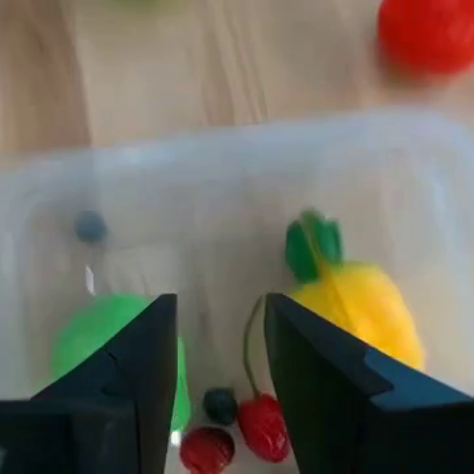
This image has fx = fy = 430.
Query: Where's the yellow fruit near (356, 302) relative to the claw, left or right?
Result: right
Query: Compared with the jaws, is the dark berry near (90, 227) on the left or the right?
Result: left
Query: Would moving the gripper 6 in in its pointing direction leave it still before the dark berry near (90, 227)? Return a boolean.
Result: false
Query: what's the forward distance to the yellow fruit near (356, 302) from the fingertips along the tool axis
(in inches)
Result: 1.3 in
